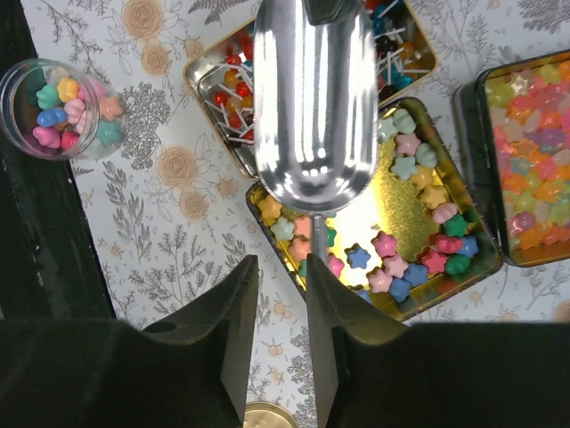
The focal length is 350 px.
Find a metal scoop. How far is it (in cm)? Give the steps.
Pixel: (315, 93)
Opposite edges: (256, 129), (375, 129)
Apparent span = 375 - 256 = 119 px
True span ≈ 5.4 cm
Distance from the camera = focal length * true span / apparent span = 350 * 5.4 / 119 = 15.9 cm
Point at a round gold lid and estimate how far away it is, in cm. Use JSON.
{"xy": [262, 415], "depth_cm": 37.4}
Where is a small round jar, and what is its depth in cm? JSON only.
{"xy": [28, 76], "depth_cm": 31.4}
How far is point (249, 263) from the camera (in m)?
0.13
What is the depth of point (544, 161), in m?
0.33
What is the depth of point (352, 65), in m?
0.16
